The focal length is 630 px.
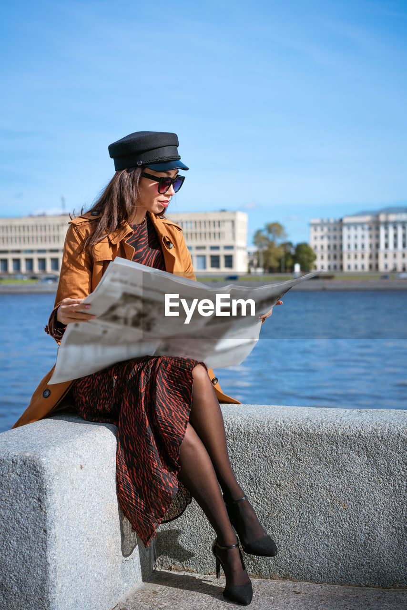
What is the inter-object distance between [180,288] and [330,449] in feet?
1.96

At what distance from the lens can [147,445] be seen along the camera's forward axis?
1.60m

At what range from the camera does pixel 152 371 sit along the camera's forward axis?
1.67 m

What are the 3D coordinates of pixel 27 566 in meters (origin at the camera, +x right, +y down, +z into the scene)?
(-0.38, 0.56, 1.36)

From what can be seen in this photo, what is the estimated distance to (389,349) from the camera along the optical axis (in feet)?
53.5

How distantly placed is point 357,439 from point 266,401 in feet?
23.4

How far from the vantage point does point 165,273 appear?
1.65 meters

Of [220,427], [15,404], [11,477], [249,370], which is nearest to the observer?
[11,477]

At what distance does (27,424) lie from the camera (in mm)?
1738

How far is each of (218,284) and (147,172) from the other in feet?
1.65

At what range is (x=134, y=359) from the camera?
5.74ft

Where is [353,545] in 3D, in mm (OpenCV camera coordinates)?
(410, 657, 1729)

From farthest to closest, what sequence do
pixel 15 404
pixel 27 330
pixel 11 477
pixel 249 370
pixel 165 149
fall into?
1. pixel 27 330
2. pixel 249 370
3. pixel 15 404
4. pixel 165 149
5. pixel 11 477

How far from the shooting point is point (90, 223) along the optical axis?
6.57ft

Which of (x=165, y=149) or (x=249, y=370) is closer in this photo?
(x=165, y=149)

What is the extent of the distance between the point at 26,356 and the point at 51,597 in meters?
13.6

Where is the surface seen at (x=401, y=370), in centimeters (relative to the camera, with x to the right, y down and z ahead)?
(387, 127, 1242)

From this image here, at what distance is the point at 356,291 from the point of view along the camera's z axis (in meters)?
51.6

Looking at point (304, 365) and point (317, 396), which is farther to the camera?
point (304, 365)

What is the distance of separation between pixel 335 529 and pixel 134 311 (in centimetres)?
82

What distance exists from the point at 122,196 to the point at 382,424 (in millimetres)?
1061

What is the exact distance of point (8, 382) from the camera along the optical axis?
34.6ft

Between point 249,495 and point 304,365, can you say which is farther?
point 304,365
